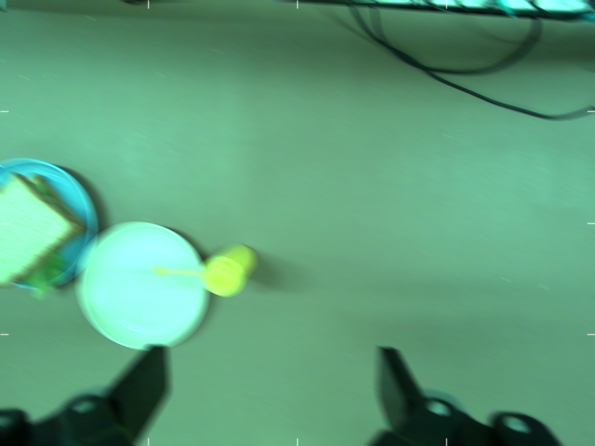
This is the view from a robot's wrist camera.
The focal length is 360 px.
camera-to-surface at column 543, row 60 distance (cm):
55.7
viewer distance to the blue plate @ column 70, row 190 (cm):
56.0
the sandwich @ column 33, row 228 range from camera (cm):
51.6
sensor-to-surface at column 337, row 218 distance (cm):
57.1
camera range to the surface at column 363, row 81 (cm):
55.9
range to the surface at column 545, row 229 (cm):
57.3
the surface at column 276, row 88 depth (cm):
56.0
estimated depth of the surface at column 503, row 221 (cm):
57.2
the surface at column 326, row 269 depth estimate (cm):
57.6
